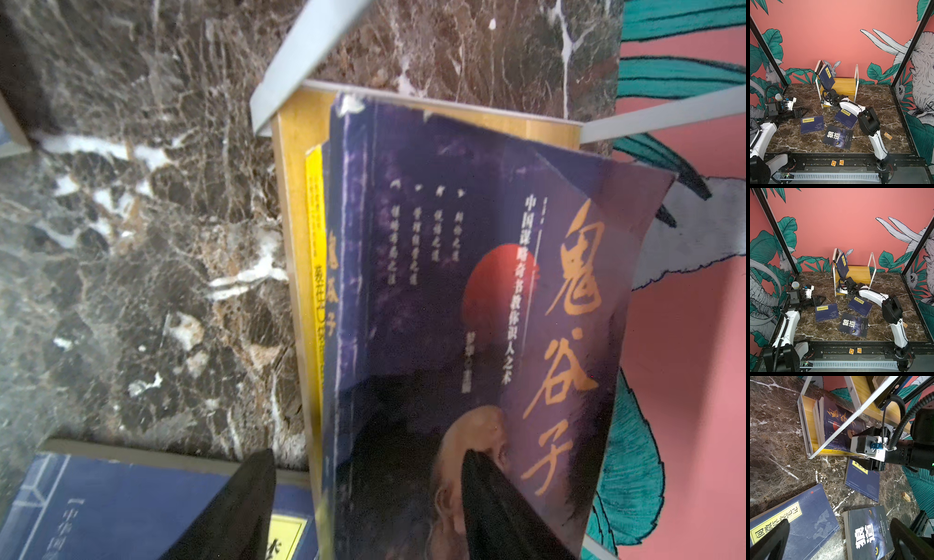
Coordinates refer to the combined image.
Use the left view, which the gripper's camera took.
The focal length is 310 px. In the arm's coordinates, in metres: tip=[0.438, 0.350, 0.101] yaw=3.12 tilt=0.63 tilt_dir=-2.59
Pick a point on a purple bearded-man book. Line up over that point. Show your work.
Purple bearded-man book: pixel (456, 290)
Spot straight below the gripper: (354, 461)
Offset right in the picture ≈ 0.036 m
Offset up in the picture ≈ 0.049 m
Picture right, in the arm's axes = (cos(yaw), sin(yaw)) = (cos(3.12), sin(3.12)) = (-1.000, 0.022)
Picture up, in the arm's axes = (-sin(yaw), cos(yaw)) = (-0.022, -1.000)
Move = offset right × picture right + offset up × picture up = 0.036 × (-1.000, 0.022) + 0.049 × (-0.022, -1.000) = (-0.037, -0.048) m
New position = tip + move = (0.438, 0.350) + (-0.037, -0.048) = (0.401, 0.302) m
Length of the move = √((-0.037)² + (-0.048)²) = 0.061 m
Already lined up (within 0.02 m)? 0.061 ≥ 0.02, so no
